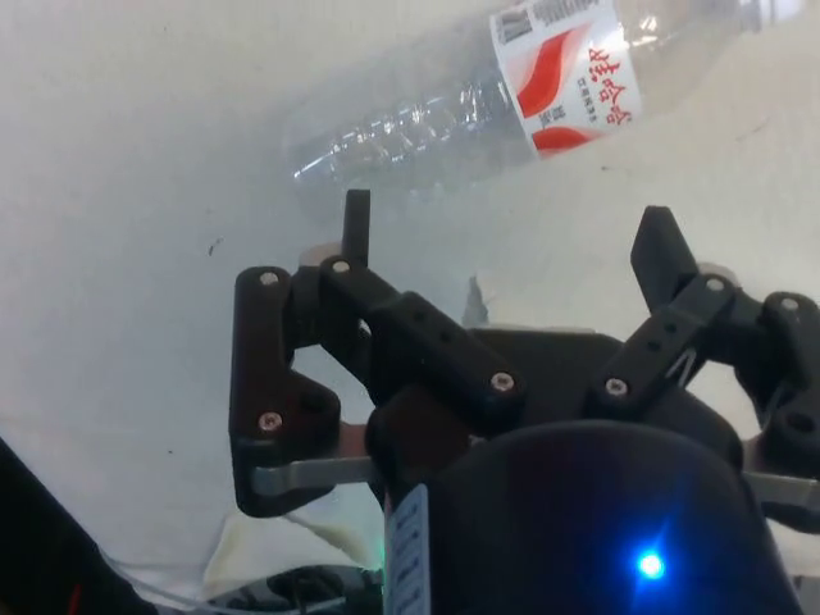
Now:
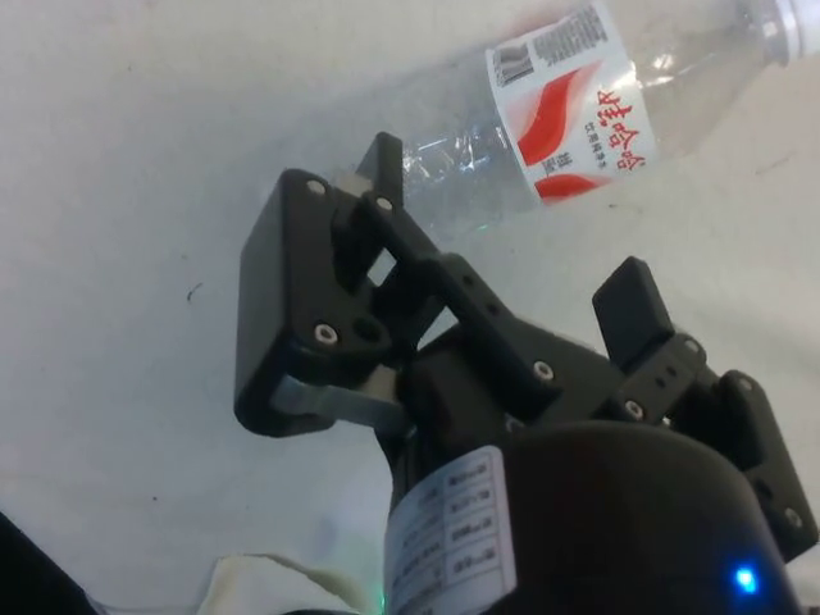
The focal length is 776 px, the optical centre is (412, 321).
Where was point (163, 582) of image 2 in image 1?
[174, 537]
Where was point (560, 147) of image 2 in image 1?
[555, 101]
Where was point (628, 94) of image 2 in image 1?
[616, 52]
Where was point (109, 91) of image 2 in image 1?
[144, 50]
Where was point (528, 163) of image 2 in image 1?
[526, 115]
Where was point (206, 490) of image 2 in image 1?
[219, 443]
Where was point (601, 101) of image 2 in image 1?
[592, 58]
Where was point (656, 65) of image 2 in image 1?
[642, 27]
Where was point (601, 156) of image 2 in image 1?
[592, 110]
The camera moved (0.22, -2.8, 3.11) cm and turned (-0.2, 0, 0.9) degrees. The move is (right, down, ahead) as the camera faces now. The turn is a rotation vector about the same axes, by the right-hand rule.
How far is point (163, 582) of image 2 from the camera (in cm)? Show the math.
Same point in image 1: (174, 537)
Lens distortion: small
Corrected for the turn = (174, 537) rotated by (0.2, 0, -0.9) degrees = (178, 538)
Shift in y = 538 − 582 = -44 px
Pixels from centre = 538 − 321 = 217 px
Depth = (focal length × move down − pixels from centre × move ahead) / shift = (776 × (-2.8) − 217 × 3.11) / (-44) = (-2172.8 − 674.87) / (-44) = -2847.67 / (-44) = 64.7 cm
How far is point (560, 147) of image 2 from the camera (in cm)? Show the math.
Same point in image 1: (555, 101)
Lens distortion: small
Corrected for the turn = (555, 101) rotated by (0.2, 0, -0.9) degrees = (552, 96)
Shift in y = 96 − 147 = -51 px
Pixels from centre = 96 − 321 = -225 px
Depth = (focal length × move down − pixels from centre × move ahead) / shift = (776 × (-2.8) − (-225) × 3.11) / (-51) = (-2172.8 − (-699.75)) / (-51) = -1473.05 / (-51) = 28.9 cm
